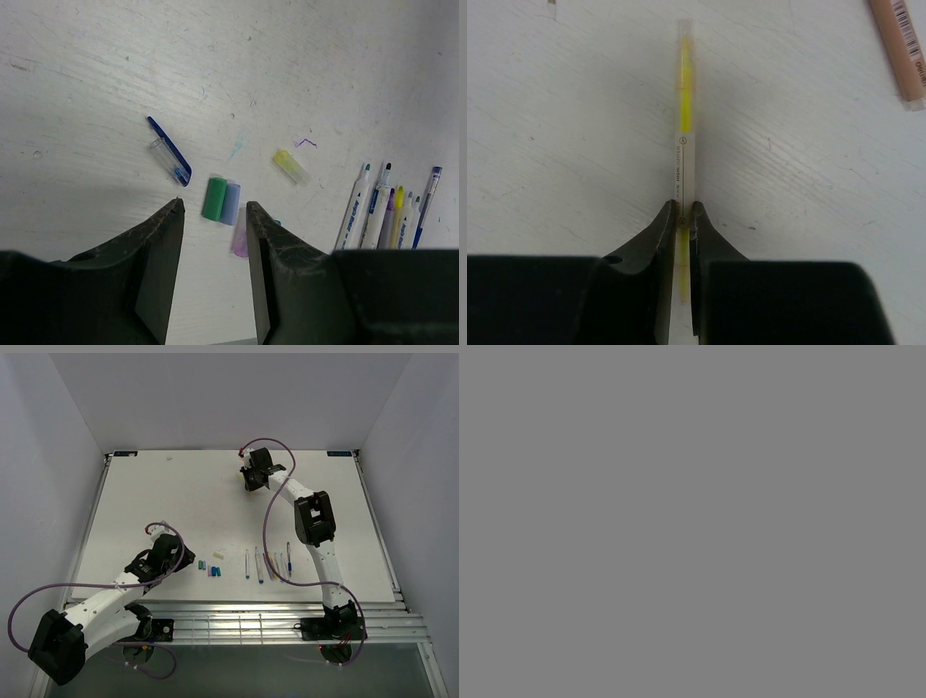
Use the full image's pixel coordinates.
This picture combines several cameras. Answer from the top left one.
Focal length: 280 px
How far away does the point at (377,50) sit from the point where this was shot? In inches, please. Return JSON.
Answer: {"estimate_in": 10.6}
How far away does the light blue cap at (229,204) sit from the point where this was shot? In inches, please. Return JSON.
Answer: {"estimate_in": 8.3}
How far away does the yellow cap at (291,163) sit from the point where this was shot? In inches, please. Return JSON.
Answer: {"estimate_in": 9.2}
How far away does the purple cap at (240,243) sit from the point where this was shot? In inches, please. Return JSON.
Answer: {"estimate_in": 9.0}
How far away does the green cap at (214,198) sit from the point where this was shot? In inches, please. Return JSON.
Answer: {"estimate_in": 8.1}
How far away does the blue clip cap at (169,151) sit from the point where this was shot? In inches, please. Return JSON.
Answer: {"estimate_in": 7.3}
